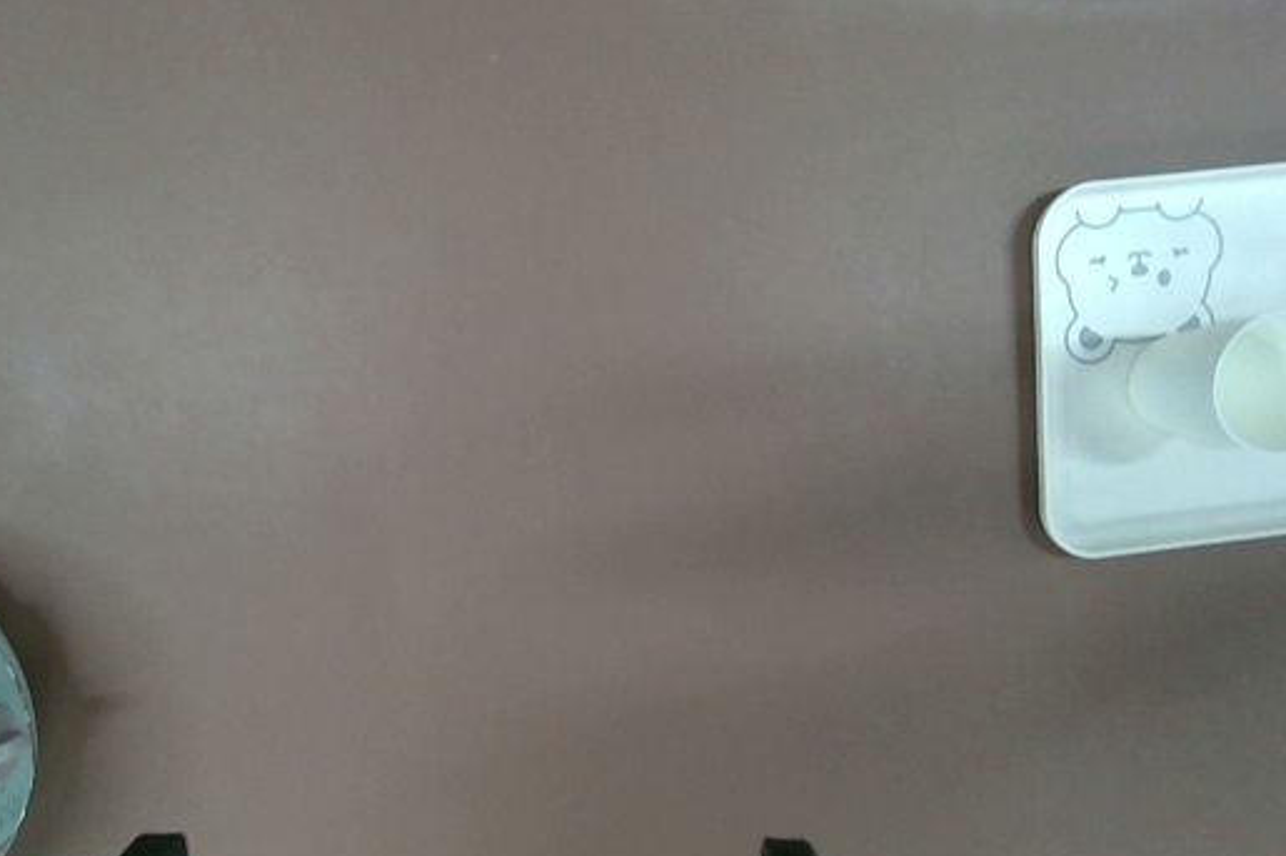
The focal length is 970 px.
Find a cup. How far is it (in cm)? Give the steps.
Location: (1229, 383)
Edge pixels: (1227, 323), (1227, 442)
Apparent size = 442 - 323 = 119 px
Real size ≈ 6.2 cm
Distance from the camera = focal length · real size / apparent size = 970 · 6.2 / 119 = 50.5 cm
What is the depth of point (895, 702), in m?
0.60
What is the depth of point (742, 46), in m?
0.54
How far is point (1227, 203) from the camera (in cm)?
56.8
